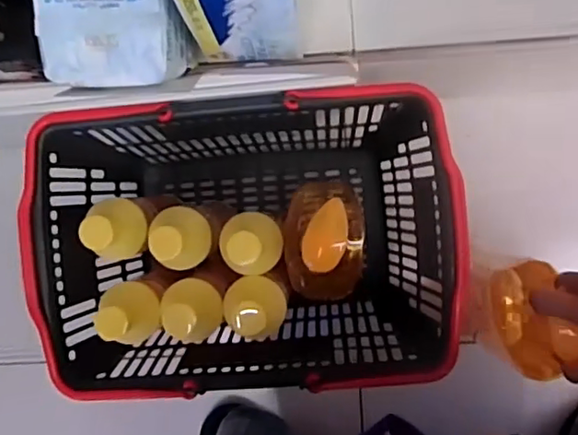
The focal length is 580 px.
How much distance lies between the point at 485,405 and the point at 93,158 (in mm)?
537

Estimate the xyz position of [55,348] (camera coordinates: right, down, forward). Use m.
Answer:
(-0.207, 0.117, 0.519)

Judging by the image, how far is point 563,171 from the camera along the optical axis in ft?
3.009

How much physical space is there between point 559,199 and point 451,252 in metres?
0.527

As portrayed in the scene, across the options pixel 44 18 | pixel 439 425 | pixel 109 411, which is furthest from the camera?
pixel 109 411

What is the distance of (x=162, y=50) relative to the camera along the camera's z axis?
0.355m

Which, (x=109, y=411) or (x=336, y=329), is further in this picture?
(x=109, y=411)

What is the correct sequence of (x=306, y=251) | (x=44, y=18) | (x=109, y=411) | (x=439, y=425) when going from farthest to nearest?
(x=109, y=411)
(x=439, y=425)
(x=306, y=251)
(x=44, y=18)

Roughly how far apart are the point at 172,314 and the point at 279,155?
0.281m

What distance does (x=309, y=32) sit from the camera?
1.410 ft

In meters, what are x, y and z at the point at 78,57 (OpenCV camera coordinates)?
(-0.130, -0.099, 0.362)

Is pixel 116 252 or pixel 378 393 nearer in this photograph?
pixel 116 252

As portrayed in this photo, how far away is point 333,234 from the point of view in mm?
456

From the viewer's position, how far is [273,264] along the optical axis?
0.502 metres

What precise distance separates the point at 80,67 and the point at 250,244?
18.2cm

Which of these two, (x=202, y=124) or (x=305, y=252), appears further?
(x=202, y=124)

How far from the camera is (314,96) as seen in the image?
0.494 meters

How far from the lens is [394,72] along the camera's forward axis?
0.568 metres

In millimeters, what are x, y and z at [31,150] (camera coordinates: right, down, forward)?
(-223, -58, 507)

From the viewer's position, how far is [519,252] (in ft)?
3.193

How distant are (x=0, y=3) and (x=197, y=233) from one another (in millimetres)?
222

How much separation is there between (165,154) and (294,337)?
0.240m

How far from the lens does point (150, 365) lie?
1.790 feet
